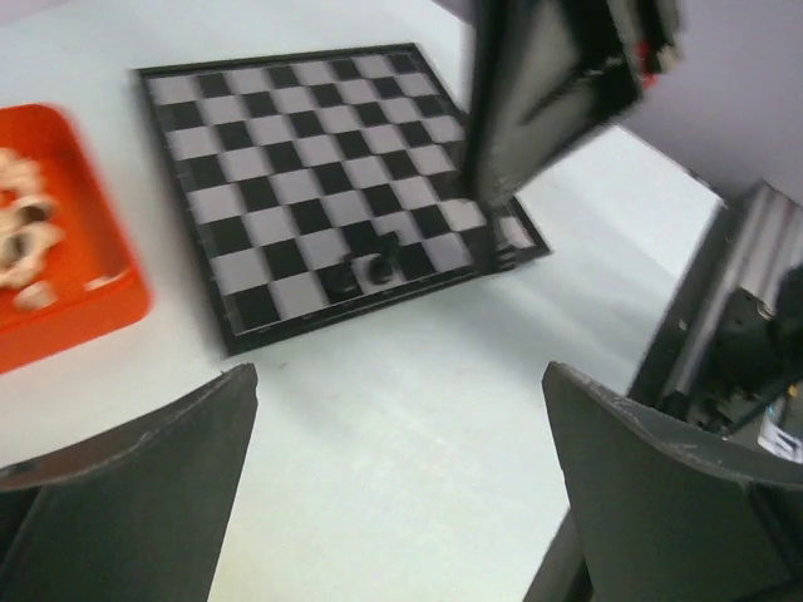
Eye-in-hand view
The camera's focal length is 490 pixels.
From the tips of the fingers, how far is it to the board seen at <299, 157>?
365 mm
